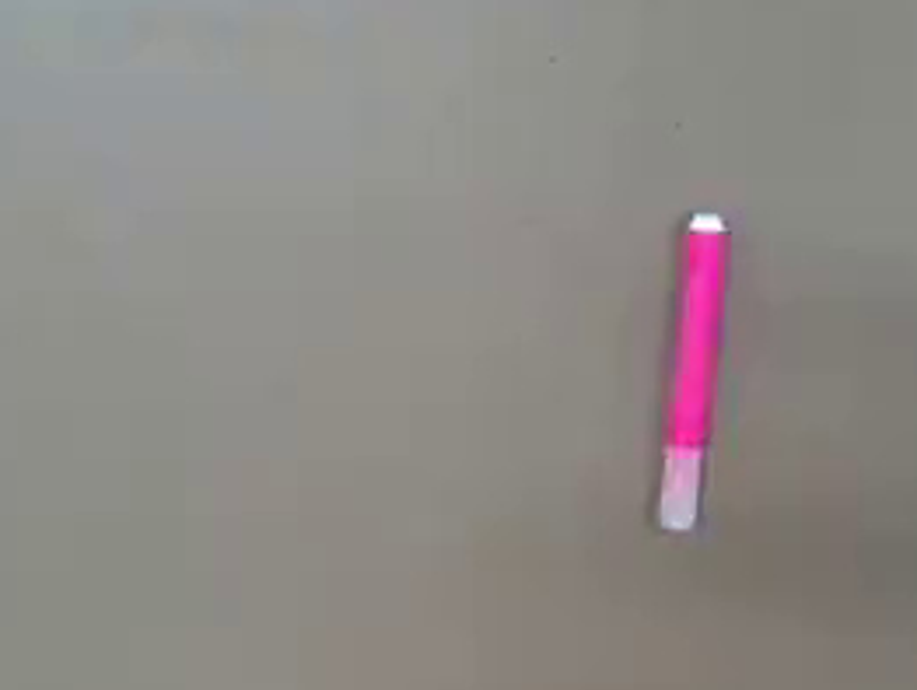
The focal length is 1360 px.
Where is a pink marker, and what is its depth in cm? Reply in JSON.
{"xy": [691, 373], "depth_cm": 56.6}
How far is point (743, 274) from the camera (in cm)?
56.4
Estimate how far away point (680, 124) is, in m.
0.55
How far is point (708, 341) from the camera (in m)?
0.56
